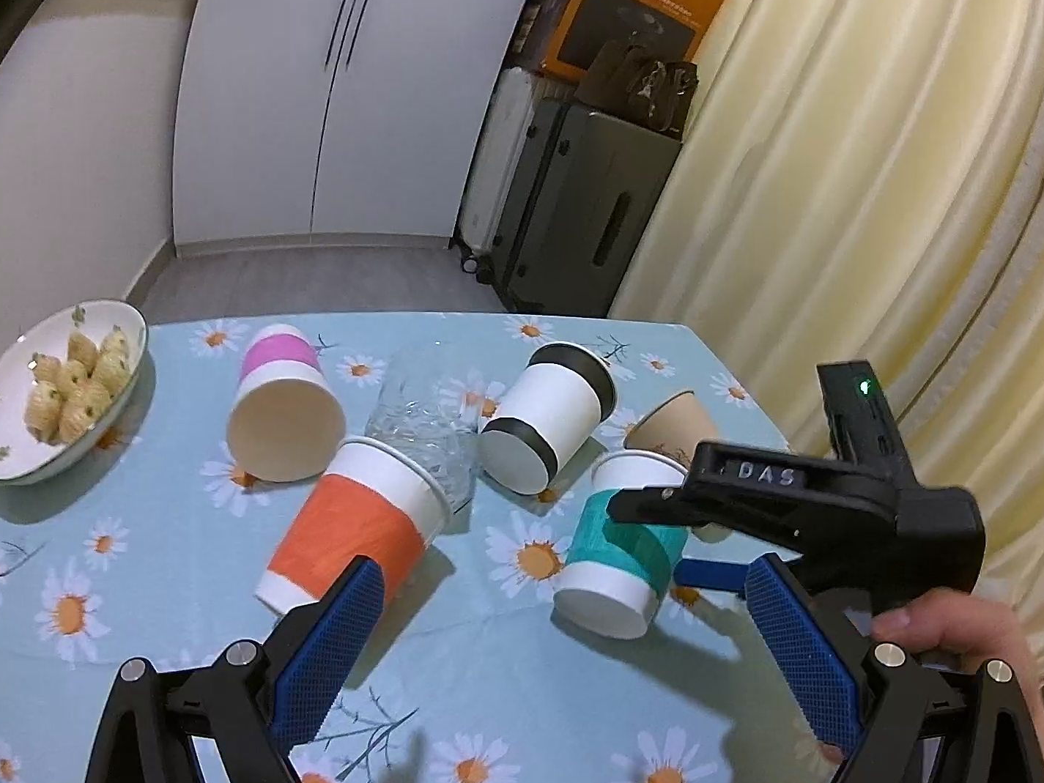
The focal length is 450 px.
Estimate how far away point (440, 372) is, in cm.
26.2
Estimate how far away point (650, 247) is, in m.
1.14
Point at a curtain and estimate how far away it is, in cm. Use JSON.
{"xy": [896, 238], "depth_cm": 66.0}
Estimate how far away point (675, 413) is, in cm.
31.9
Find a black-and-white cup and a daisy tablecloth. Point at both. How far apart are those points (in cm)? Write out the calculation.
Black-and-white cup: at (552, 421), depth ≈ 28.1 cm
Daisy tablecloth: at (530, 677), depth ≈ 21.5 cm
Offset across the image ≈ 13.7 cm
Depth offset = 28.1 − 21.5 = 6.6 cm
Distance = √(offset across the image² + depth offset²) = √(13.7² + 6.6²) = 15.2 cm
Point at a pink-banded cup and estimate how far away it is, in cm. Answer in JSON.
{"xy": [284, 399], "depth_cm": 20.9}
